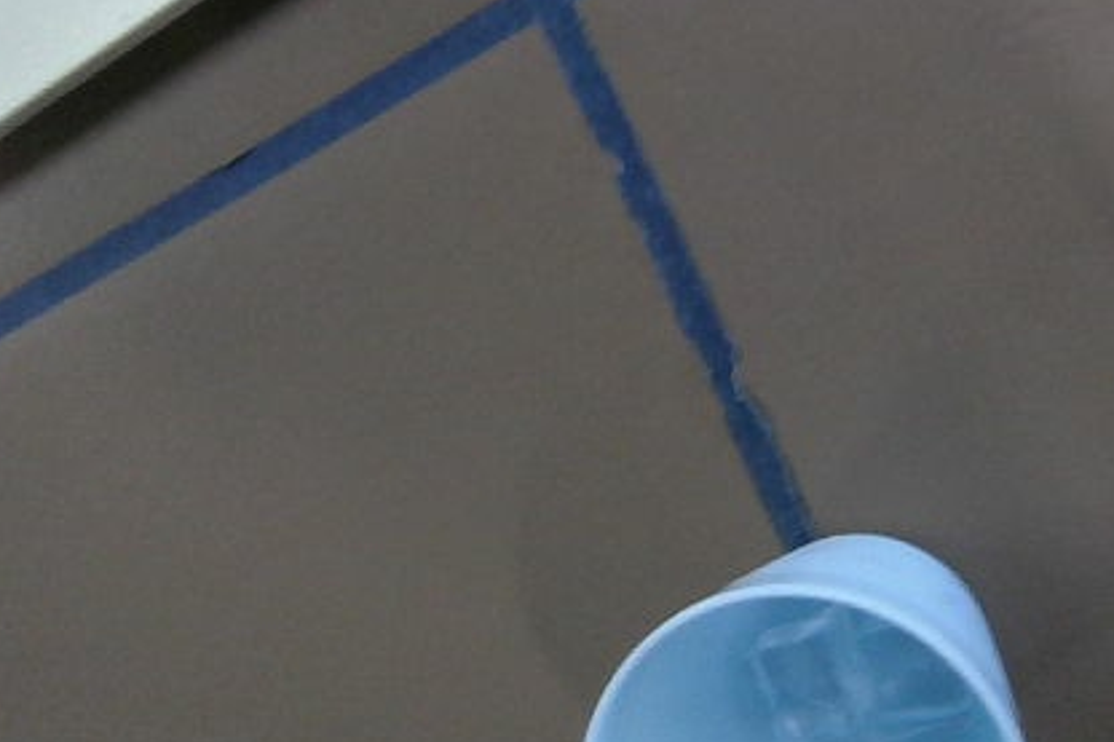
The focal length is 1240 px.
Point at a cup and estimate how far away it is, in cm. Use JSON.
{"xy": [815, 727], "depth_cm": 26.9}
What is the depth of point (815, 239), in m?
0.282
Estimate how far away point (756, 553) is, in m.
0.285
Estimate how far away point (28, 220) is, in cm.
33.3
